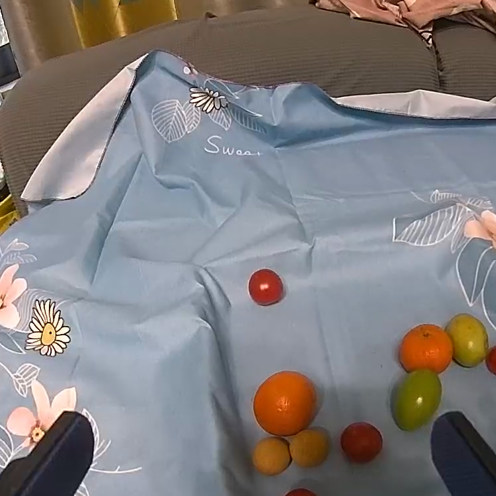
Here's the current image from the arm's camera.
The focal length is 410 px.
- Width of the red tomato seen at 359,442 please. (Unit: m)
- 0.028 m
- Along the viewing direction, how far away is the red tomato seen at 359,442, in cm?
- 25.4 cm
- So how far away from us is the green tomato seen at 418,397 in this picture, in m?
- 0.260 m
